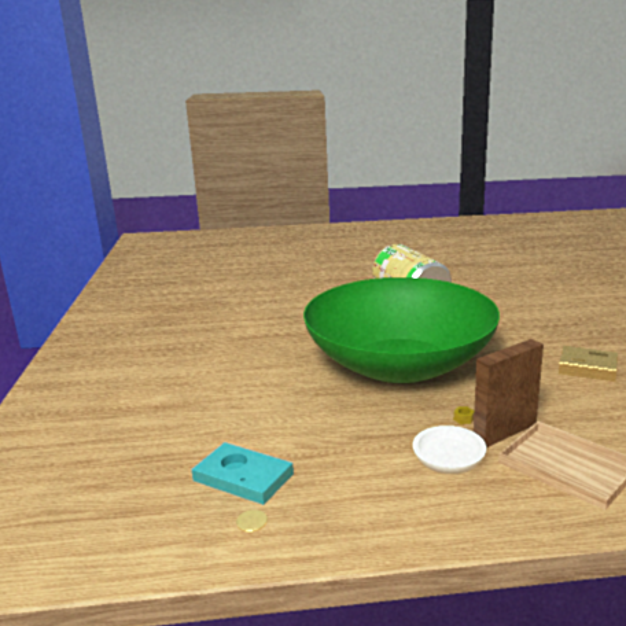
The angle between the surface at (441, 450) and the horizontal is 0°.
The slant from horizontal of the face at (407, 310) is 44°.
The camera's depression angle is 23°.
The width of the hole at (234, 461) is 1 in.
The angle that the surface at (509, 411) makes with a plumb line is 0°.
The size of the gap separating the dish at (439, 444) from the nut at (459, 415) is 1 in.
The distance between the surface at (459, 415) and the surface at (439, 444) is 2 in.
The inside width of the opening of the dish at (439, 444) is 2 in.
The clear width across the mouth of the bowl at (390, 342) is 9 in.
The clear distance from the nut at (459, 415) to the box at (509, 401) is 1 in.
